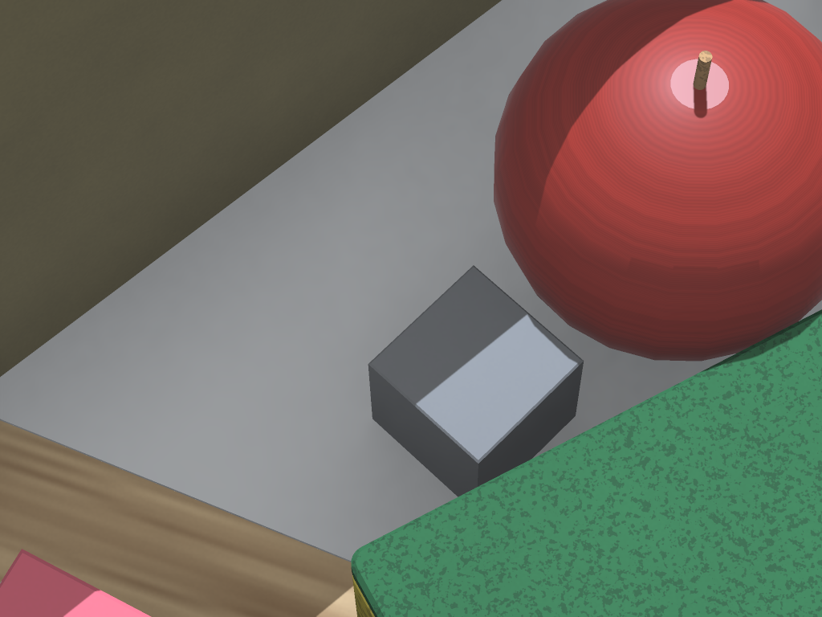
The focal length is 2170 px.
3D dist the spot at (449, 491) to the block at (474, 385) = 3.3 centimetres
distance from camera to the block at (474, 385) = 43.4 centimetres
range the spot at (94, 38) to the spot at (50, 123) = 2.1 centimetres
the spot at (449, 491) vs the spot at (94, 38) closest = the spot at (94, 38)
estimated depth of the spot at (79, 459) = 46.2 centimetres
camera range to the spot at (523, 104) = 43.2 centimetres
